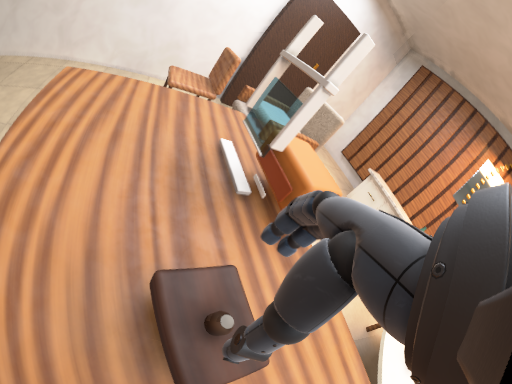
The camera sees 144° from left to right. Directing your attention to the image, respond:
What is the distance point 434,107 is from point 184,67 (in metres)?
4.11

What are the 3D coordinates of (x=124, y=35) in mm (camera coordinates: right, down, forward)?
(-1558, -1854, 1537)

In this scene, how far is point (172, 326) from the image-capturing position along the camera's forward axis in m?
0.14

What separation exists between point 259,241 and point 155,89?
0.53 meters

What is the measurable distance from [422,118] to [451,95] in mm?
795

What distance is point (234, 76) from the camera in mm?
2523

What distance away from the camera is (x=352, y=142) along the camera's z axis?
3.77 metres

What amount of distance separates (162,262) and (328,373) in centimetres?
34.9

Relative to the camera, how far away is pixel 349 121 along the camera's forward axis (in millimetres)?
3984

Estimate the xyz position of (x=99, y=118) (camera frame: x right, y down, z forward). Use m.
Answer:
(-0.334, -0.157, 0.324)

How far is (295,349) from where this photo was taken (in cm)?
26.0

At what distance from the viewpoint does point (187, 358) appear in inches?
5.08

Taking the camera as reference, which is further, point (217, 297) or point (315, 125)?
point (315, 125)

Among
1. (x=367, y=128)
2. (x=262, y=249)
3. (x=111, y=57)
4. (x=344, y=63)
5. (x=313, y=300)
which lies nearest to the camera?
(x=313, y=300)

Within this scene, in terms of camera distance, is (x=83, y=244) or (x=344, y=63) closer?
(x=83, y=244)

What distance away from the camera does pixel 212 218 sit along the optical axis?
351mm

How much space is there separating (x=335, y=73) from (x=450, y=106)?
13.014ft

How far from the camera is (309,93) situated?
5.986ft

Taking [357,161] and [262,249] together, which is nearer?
[262,249]

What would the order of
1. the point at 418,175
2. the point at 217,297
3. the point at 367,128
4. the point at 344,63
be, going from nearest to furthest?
the point at 217,297 → the point at 344,63 → the point at 418,175 → the point at 367,128

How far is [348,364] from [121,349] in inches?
15.97

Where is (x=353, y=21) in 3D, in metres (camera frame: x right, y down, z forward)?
(1.546, -2.703, 2.152)

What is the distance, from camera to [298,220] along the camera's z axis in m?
0.14
